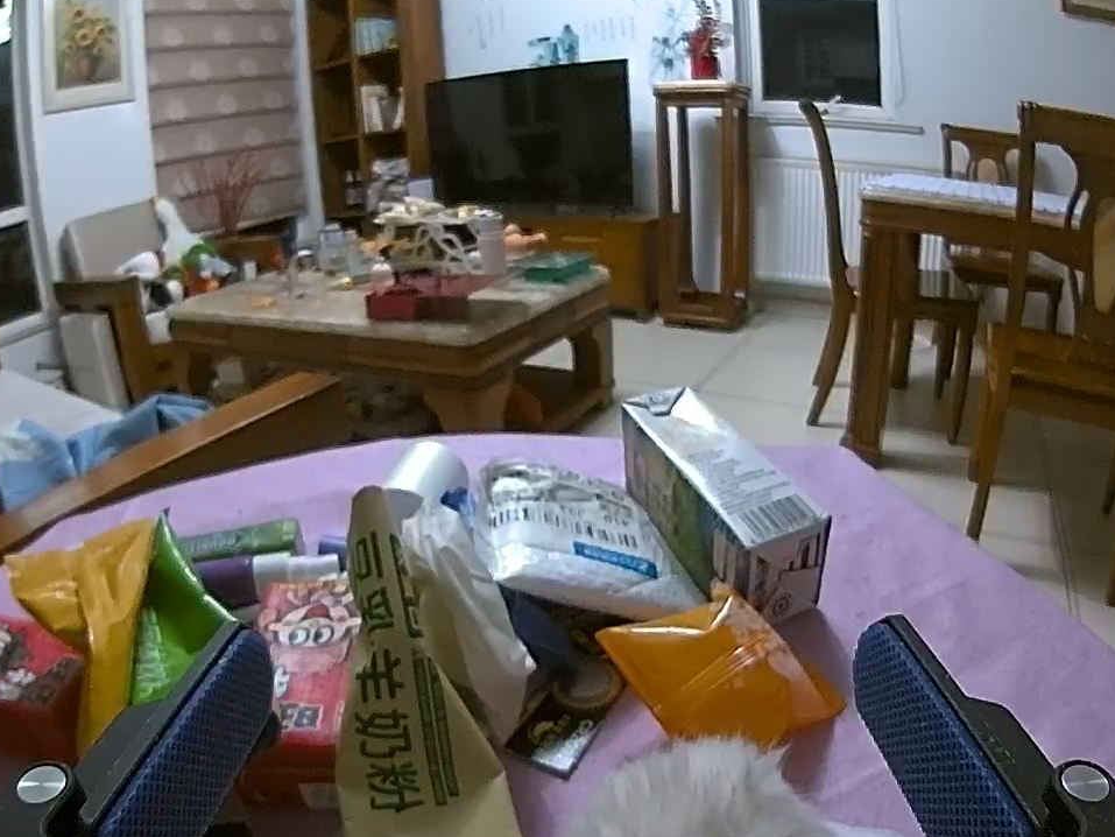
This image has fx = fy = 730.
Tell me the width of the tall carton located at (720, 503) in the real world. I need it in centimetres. Just about 5.5 cm.
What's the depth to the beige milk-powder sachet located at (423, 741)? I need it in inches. Approximately 7.3 in.
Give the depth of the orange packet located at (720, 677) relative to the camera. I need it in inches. 8.2 in or so.
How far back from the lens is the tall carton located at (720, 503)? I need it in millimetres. Its depth is about 267 mm.
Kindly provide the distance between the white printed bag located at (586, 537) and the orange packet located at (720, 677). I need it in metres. Best guess: 0.091 m.
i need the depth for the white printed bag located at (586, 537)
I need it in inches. Approximately 11.2 in.
